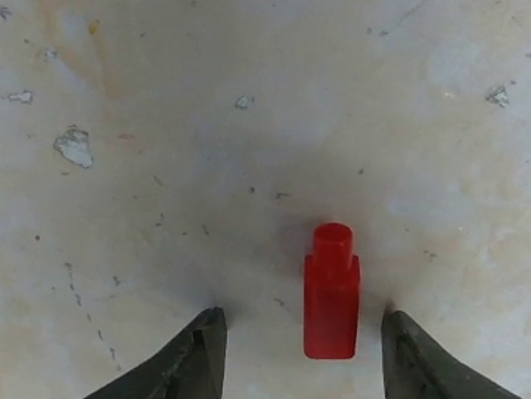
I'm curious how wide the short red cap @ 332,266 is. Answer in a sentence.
Width-wise, the short red cap @ 332,266 comes in at 1.3 cm.
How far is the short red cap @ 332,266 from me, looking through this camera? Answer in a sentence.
The short red cap @ 332,266 lies at roughly 13.3 cm from the camera.
